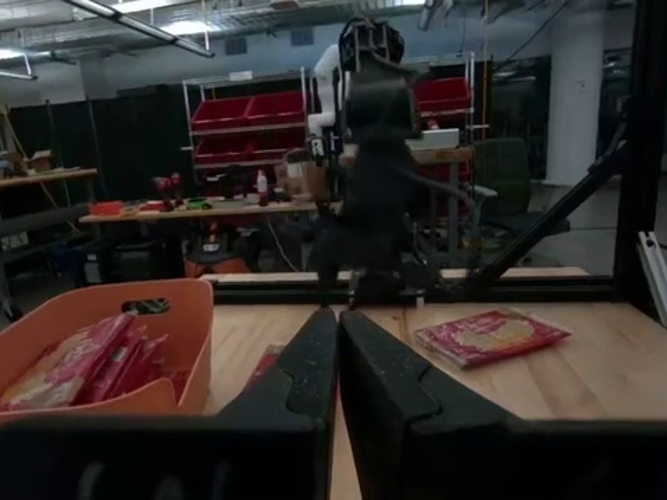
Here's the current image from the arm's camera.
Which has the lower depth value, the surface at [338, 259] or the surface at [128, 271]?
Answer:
surface at [338, 259]
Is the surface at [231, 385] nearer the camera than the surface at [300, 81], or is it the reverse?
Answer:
surface at [231, 385]
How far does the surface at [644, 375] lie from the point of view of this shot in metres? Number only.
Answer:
0.49
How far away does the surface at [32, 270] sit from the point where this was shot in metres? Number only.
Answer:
3.38
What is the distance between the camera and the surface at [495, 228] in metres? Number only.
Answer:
3.35
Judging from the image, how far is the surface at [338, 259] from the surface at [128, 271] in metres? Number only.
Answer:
2.56
